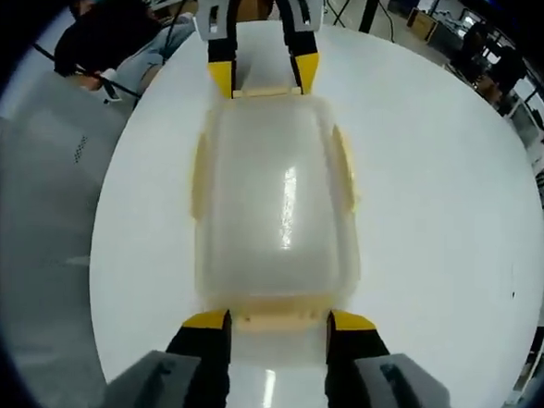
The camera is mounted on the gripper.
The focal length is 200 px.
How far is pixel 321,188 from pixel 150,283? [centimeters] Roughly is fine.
About 15 centimeters apart.
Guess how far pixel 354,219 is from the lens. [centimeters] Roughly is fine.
About 13 centimeters.
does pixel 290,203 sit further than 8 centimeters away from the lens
Yes.
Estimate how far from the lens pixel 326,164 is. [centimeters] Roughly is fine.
Roughly 15 centimeters.
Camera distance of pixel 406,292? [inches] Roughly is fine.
5 inches or so.
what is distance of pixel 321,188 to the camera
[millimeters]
Approximately 141 millimeters.
